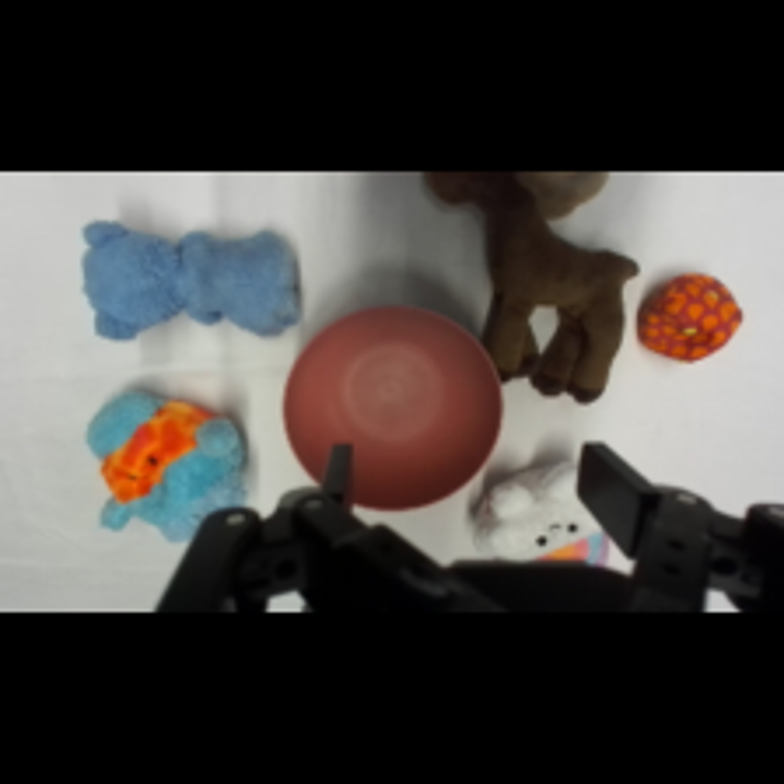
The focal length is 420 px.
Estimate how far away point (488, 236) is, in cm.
34.9
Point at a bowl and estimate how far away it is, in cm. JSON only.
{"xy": [393, 407], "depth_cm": 39.8}
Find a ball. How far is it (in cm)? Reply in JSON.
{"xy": [687, 316], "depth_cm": 32.7}
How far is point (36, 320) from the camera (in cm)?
37.2
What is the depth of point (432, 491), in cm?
37.3
